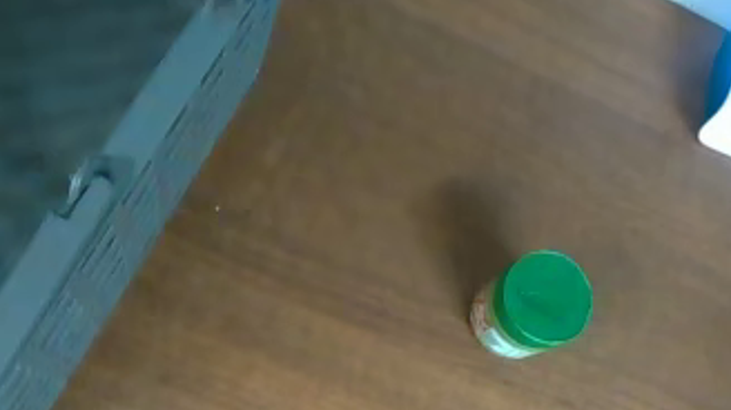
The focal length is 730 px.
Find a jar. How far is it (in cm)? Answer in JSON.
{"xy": [531, 308], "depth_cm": 49.1}
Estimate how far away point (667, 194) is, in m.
0.661
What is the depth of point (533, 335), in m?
0.486
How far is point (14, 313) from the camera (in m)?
0.238
